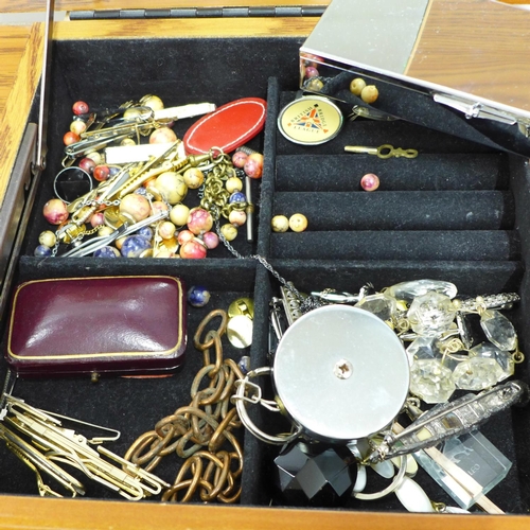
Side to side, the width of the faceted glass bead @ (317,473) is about 1.2 inches.
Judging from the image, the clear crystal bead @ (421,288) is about 1.2 inches long.
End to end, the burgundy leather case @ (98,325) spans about 3.0 inches.
